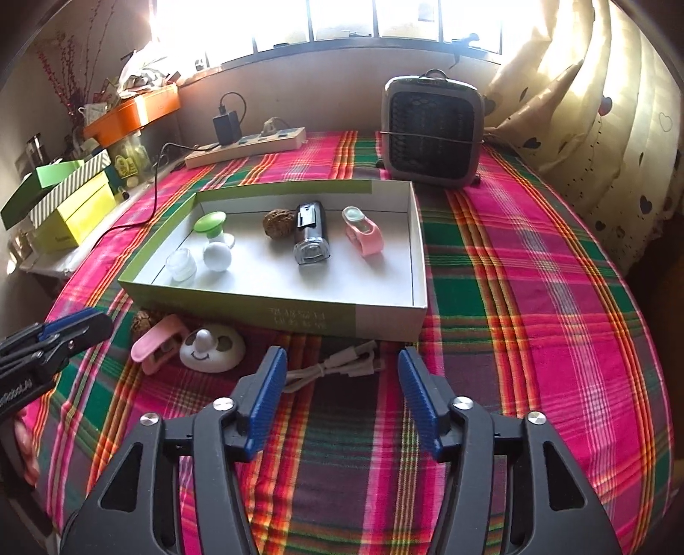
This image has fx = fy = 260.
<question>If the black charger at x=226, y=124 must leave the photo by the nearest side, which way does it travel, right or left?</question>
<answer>Left.</answer>
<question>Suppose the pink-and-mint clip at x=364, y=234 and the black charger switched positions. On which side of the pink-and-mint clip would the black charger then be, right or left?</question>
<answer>Right.</answer>
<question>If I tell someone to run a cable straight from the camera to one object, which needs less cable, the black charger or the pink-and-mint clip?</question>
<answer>The pink-and-mint clip.</answer>
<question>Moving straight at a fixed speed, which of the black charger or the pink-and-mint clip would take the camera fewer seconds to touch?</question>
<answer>The pink-and-mint clip.</answer>
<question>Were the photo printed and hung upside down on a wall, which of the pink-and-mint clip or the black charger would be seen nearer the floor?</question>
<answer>The black charger.</answer>
